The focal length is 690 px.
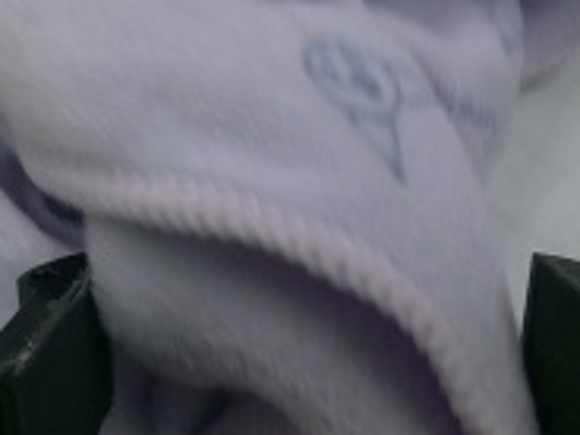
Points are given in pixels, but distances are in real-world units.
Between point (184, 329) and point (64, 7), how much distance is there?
43mm

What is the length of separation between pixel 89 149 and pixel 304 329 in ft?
0.111

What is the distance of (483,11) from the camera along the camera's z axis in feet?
0.515

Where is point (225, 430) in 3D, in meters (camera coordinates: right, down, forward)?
(-0.009, 0.030, 0.095)

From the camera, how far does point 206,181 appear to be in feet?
0.265

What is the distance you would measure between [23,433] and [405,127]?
5.9 cm

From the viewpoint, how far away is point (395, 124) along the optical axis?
0.091 metres

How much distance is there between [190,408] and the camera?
99 mm

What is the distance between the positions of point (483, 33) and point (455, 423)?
9.7 centimetres

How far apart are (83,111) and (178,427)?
49mm

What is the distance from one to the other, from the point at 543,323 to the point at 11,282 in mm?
78

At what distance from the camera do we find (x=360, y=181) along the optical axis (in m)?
0.085

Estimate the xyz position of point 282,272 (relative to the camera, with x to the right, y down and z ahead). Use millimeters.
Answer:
(-1, 7, 81)

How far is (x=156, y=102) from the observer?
0.084 meters

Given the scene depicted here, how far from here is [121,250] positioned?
84 millimetres

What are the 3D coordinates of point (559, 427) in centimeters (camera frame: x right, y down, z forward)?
(3.5, 2.8, 9.0)

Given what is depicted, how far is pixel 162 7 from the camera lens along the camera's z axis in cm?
9.0

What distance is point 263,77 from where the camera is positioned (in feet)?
0.289
